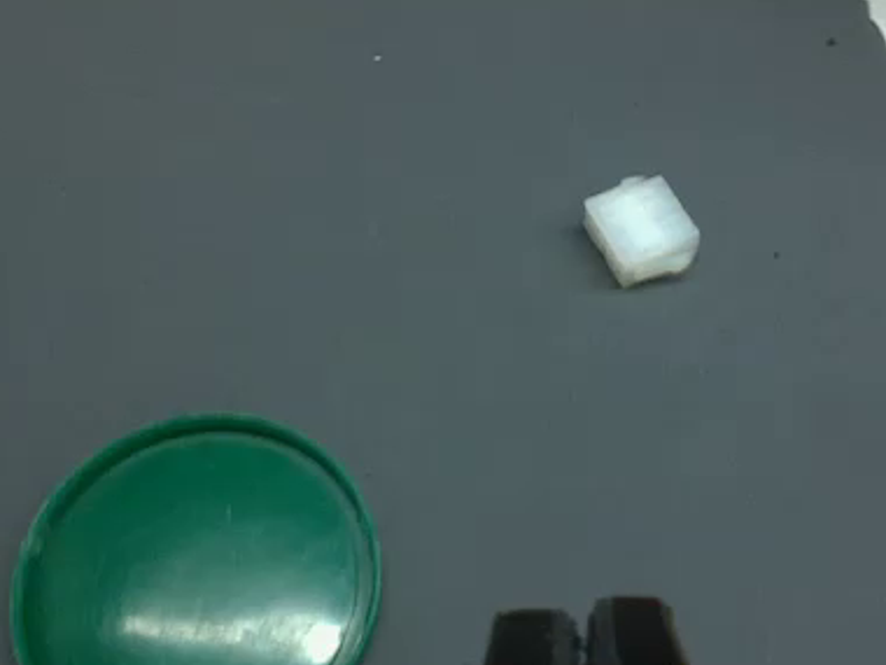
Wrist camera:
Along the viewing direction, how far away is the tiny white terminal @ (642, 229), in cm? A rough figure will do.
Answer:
38 centimetres
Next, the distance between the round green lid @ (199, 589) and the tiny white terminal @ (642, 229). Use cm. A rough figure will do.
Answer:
15 centimetres
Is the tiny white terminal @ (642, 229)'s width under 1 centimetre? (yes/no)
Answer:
No
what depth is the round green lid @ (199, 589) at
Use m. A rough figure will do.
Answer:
0.34 metres
